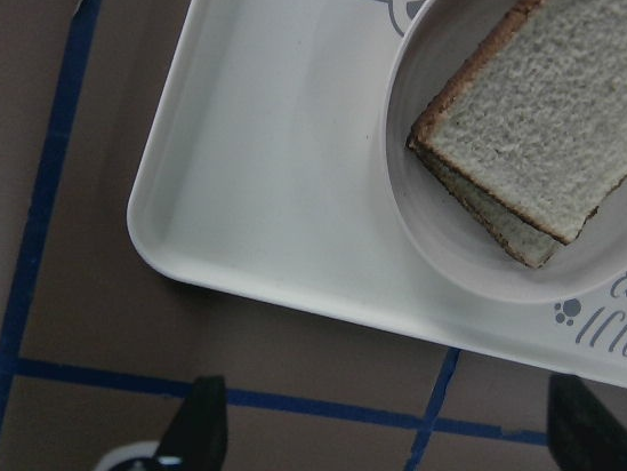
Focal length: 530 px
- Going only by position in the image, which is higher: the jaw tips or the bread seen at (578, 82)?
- In the image, the bread seen at (578, 82) appears higher than the jaw tips.
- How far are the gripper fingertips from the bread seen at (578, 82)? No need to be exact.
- The distance separating the bread seen at (578, 82) from the fingertips is 18 cm.
